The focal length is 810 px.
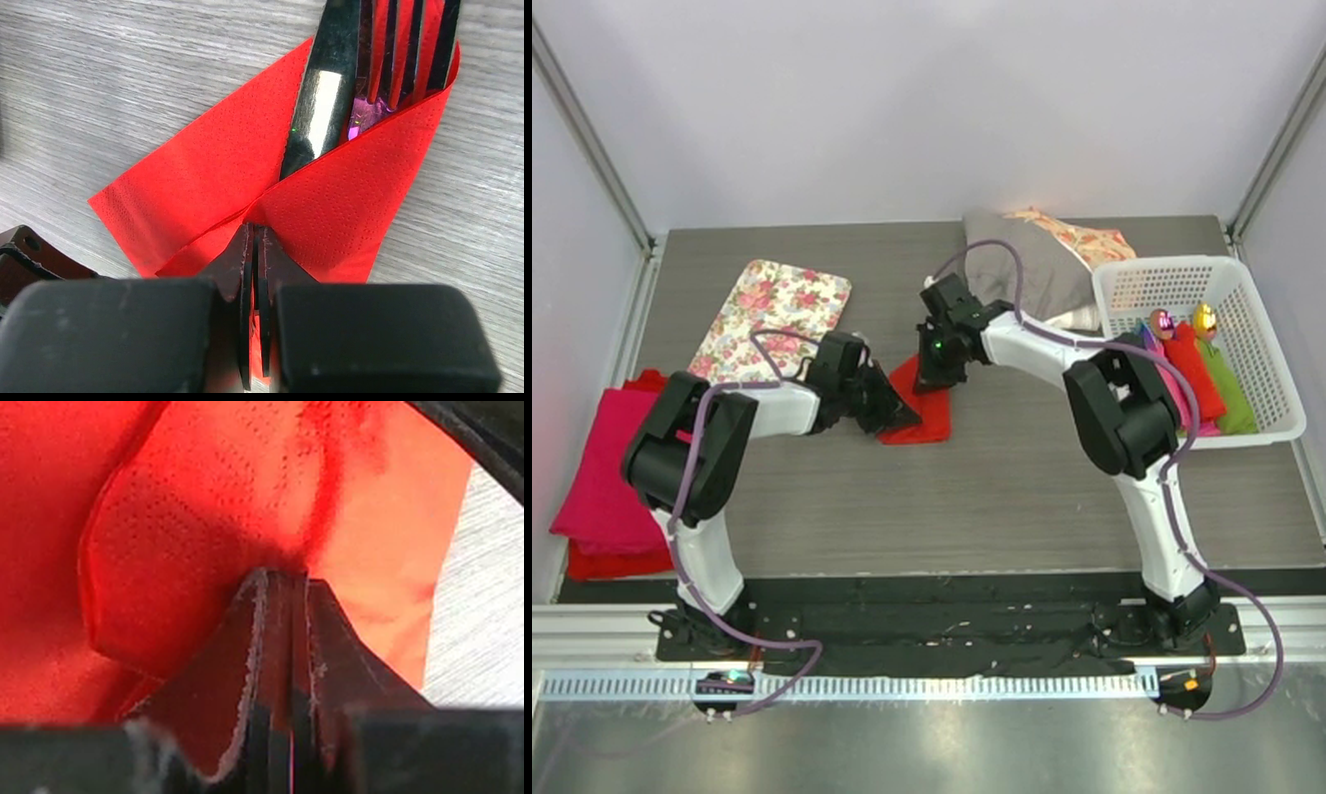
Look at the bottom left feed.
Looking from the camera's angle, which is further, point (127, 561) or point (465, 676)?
point (465, 676)

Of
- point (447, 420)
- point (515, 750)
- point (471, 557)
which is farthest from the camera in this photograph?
point (471, 557)

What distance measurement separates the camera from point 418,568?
0.178 m

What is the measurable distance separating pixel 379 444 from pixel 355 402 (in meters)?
0.012

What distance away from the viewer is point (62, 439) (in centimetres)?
10.3

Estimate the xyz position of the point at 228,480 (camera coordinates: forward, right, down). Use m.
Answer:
(0.126, -0.005, -0.019)

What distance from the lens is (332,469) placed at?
14.3cm

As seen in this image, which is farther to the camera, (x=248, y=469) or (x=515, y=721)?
(x=248, y=469)

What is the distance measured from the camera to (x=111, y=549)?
0.118 m

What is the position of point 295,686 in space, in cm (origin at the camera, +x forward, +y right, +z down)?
(9.1, 0.4, 1.0)

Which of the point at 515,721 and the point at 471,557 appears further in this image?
the point at 471,557

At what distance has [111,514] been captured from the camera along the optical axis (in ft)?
0.377

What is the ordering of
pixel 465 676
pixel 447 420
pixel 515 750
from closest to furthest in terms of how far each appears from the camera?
pixel 515 750, pixel 447 420, pixel 465 676

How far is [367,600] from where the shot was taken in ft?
0.563

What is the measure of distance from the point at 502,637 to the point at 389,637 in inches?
4.13

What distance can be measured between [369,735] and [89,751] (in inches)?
0.46

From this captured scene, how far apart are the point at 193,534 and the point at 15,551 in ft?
0.097

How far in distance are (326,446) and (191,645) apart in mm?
42

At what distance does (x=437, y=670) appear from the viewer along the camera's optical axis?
9.80 inches

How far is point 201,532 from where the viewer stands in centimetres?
12.9

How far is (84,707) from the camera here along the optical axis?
5.35 inches

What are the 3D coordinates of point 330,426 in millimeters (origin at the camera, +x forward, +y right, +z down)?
(137, 12, -30)

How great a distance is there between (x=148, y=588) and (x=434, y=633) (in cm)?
12.4
